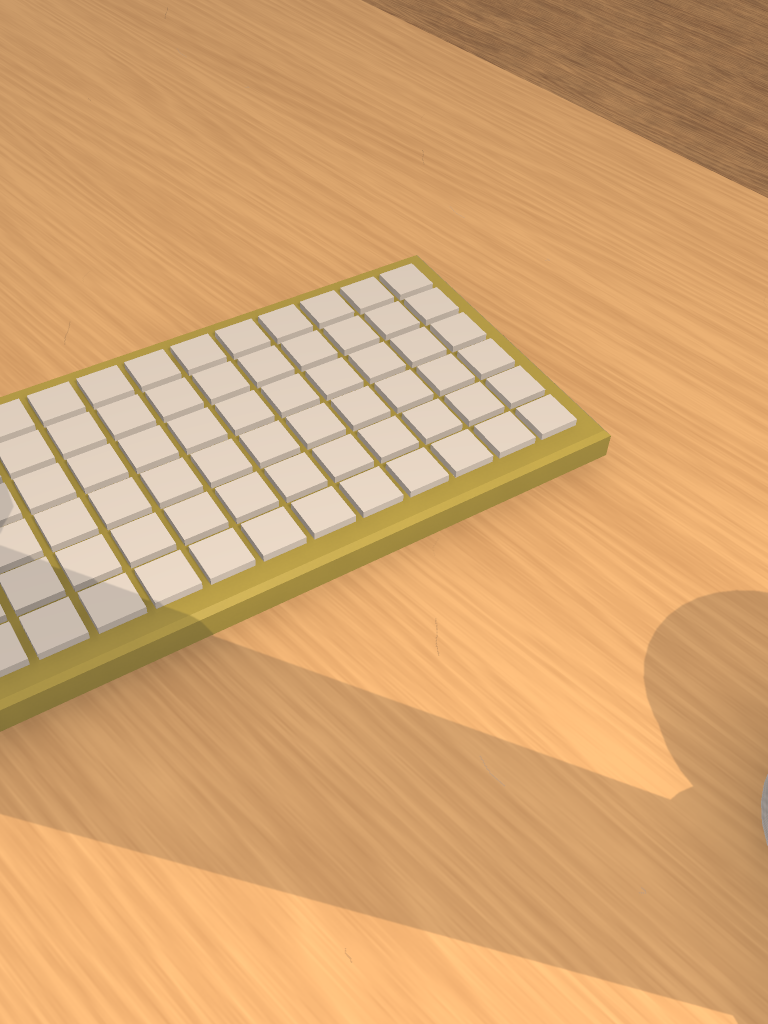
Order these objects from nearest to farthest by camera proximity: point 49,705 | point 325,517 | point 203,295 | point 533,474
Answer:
point 49,705
point 325,517
point 533,474
point 203,295

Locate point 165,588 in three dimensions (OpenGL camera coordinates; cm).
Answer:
(-6.9, -2.4, -35.9)

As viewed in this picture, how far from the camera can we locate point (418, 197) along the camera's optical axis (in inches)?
21.54

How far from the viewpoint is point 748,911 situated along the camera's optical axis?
0.31 metres

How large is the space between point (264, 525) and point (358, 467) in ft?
0.14

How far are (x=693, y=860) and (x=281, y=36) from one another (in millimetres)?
519

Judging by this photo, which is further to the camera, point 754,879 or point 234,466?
point 234,466

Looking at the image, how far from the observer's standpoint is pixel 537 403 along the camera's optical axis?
425 millimetres

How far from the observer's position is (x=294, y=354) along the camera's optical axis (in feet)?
1.44

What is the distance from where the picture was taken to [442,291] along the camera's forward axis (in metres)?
0.47

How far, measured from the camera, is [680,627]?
378mm

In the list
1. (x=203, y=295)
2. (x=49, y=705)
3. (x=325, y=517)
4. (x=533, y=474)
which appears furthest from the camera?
(x=203, y=295)

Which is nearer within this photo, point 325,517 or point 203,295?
point 325,517

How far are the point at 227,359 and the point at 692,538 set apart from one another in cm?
18.6

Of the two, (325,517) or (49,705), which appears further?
(325,517)

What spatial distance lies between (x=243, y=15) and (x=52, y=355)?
0.32 m

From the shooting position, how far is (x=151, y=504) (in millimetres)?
387

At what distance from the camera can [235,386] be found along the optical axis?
425 mm

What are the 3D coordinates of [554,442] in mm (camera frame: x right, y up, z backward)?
(62, 25, -416)

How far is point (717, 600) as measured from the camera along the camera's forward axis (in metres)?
0.39

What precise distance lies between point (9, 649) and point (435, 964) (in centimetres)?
15.3

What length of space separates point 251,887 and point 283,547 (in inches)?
4.31

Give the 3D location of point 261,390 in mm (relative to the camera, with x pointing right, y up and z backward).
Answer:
(-46, 45, -426)
